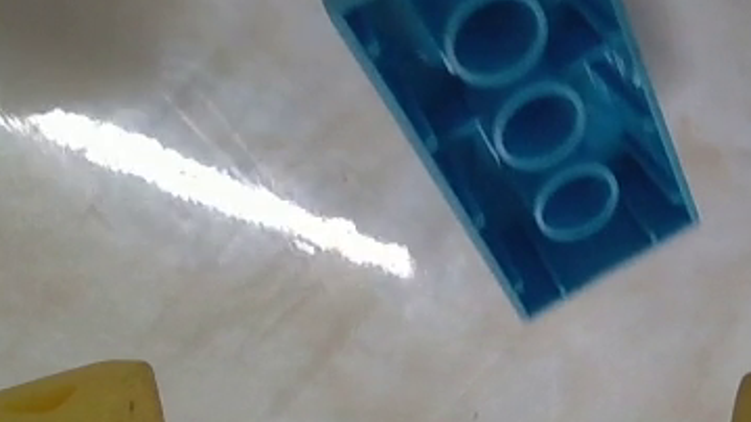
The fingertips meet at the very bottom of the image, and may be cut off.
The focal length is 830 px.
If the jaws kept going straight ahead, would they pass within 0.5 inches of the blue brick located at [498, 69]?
no

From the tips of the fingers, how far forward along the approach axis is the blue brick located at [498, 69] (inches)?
1.0

